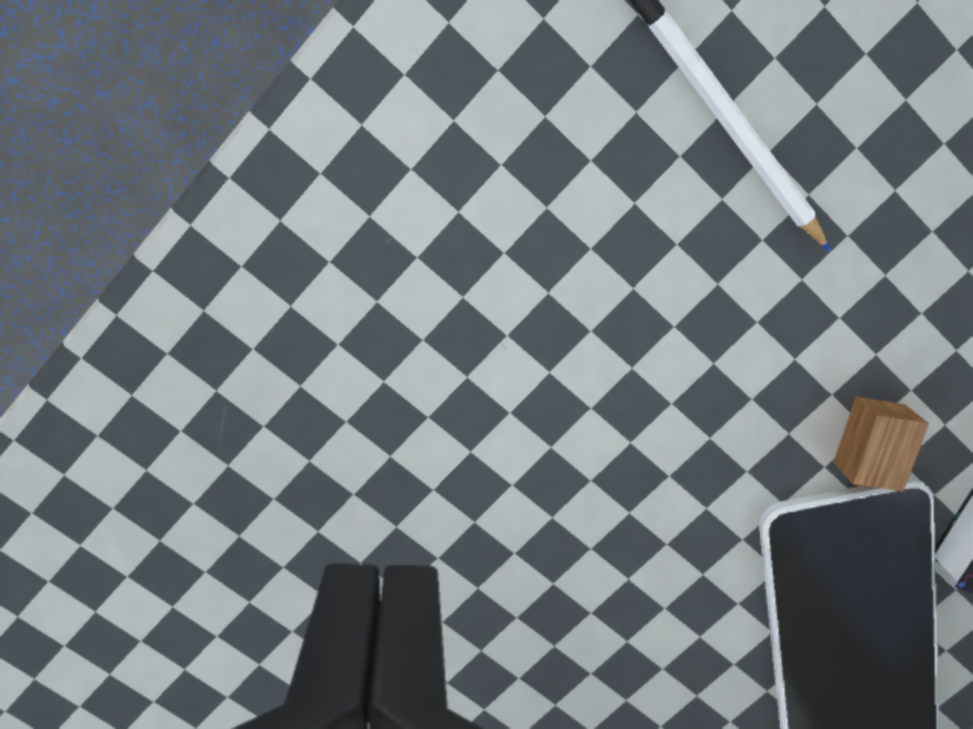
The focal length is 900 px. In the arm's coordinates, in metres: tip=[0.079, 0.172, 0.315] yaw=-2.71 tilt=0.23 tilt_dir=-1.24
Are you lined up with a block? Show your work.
Block: at (881, 444)
Where the gripper would land: (419, 240)
Offset right in the picture ≈ 0.195 m
Offset up in the picture ≈ -0.076 m
Picture right, in the arm's axes = (cos(yaw), sin(yaw)) = (cos(-2.71), sin(-2.71)) = (-0.908, -0.418)
Picture up, in the arm's axes = (-sin(yaw), cos(yaw)) = (0.418, -0.908)
Move = offset right × picture right + offset up × picture up = 0.195 × (-0.908, -0.418) + (-0.076) × (0.418, -0.908) = (-0.209, -0.013) m
New position = tip + move = (0.079, 0.172) + (-0.209, -0.013) = (-0.130, 0.159) m
Distance to move = √((-0.209)² + (-0.013)²) = 0.209 m
Lined up (within 0.02 m)? 0.209 ≥ 0.02, so no
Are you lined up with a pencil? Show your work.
Pencil: at (728, 116)
Where the gripper would land: (419, 240)
Offset right in the picture ≈ 0.116 m
Offset up in the picture ≈ 0.054 m
Picture right, in the arm's axes = (cos(yaw), sin(yaw)) = (cos(-2.71), sin(-2.71)) = (-0.908, -0.418)
Picture up, in the arm's axes = (-sin(yaw), cos(yaw)) = (0.418, -0.908)
Move = offset right × picture right + offset up × picture up = 0.116 × (-0.908, -0.418) + 0.054 × (0.418, -0.908) = (-0.083, -0.098) m
New position = tip + move = (0.079, 0.172) + (-0.083, -0.098) = (-0.004, 0.074) m
Distance to move = √((-0.083)² + (-0.098)²) = 0.128 m
Lined up (within 0.02 m)? 0.128 ≥ 0.02, so no
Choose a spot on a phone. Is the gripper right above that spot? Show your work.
Phone: at (853, 608)
Where the gripper would land: (419, 240)
Offset right in the picture ≈ 0.205 m
Offset up in the picture ≈ -0.166 m
Picture right, in the arm's axes = (cos(yaw), sin(yaw)) = (cos(-2.71), sin(-2.71)) = (-0.908, -0.418)
Picture up, in the arm's axes = (-sin(yaw), cos(yaw)) = (0.418, -0.908)
Move = offset right × picture right + offset up × picture up = 0.205 × (-0.908, -0.418) + (-0.166) × (0.418, -0.908) = (-0.256, 0.065) m
New position = tip + move = (0.079, 0.172) + (-0.256, 0.065) = (-0.177, 0.237) m
Distance to move = √((-0.256)² + 0.065²) = 0.264 m
Lined up (within 0.02 m)? 0.264 ≥ 0.02, so no
